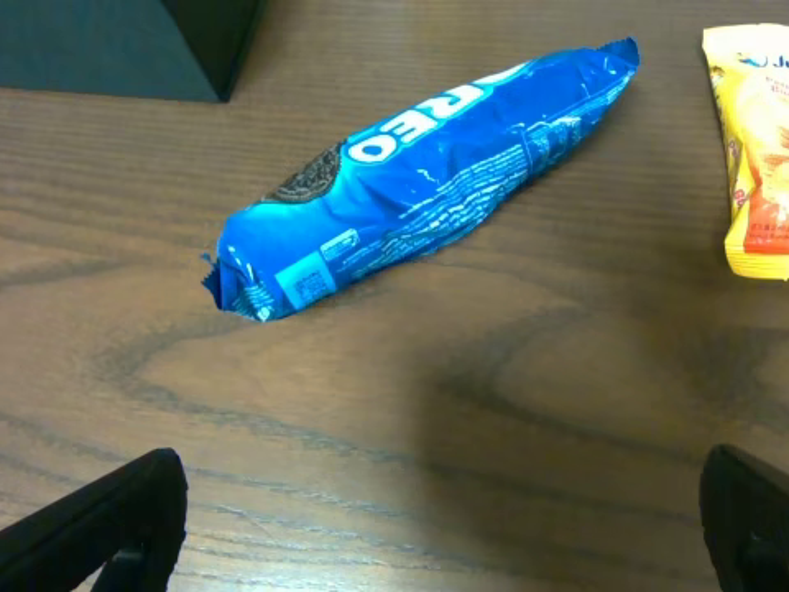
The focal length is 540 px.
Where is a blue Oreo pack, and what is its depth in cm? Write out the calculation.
Pixel: (395, 194)
Edge pixels: (204, 282), (629, 81)
Span in the image = sqrt((629 - 204)^2 + (282 - 81)^2) = 470 px
Real span ≈ 17.2 cm
Depth = focal length * real span / span in the image = 540 * 17.2 / 470 = 19.8 cm
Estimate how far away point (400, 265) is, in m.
0.219
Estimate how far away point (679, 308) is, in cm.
20.6
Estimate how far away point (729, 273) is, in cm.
21.0
